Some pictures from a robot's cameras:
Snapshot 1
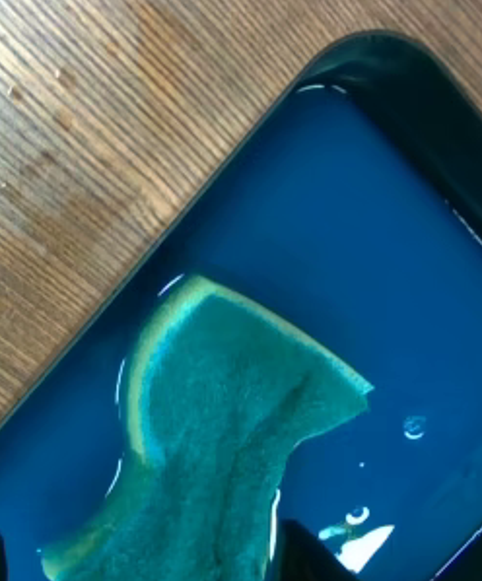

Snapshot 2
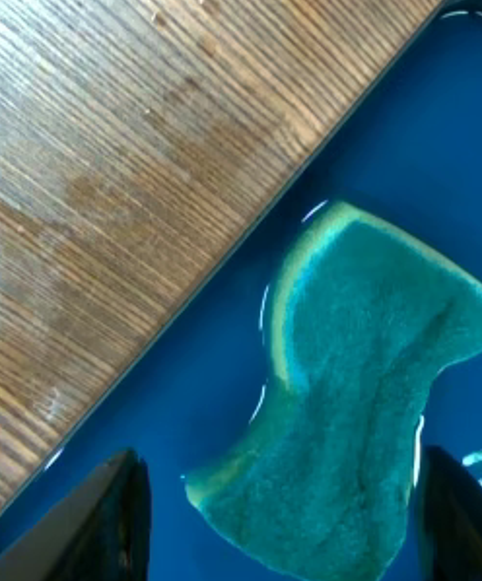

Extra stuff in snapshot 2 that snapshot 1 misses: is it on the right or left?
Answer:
left
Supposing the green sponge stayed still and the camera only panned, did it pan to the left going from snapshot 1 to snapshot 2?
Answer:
yes
